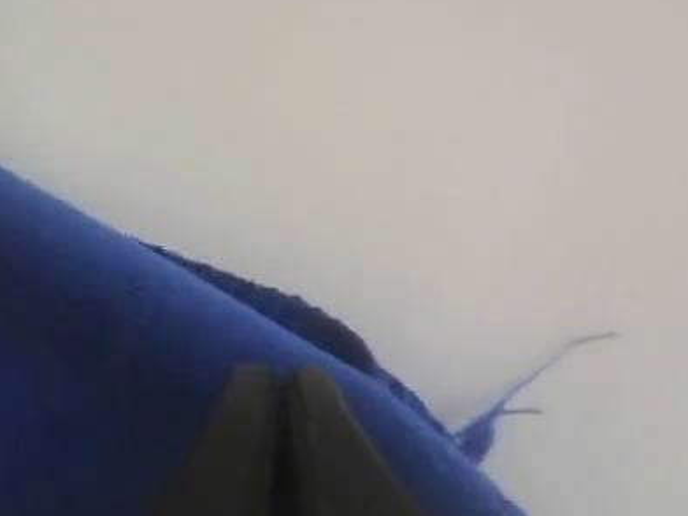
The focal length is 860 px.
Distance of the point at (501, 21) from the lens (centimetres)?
16.2 centimeters
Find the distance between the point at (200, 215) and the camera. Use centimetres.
16.4 centimeters
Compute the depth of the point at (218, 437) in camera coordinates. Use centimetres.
9.5 centimeters
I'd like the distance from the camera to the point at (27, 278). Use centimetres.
14.5 centimeters
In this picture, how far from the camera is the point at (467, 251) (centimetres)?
15.8 centimeters
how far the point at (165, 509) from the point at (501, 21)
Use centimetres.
11.5 centimeters
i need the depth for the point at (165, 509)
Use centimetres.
8.1 centimeters
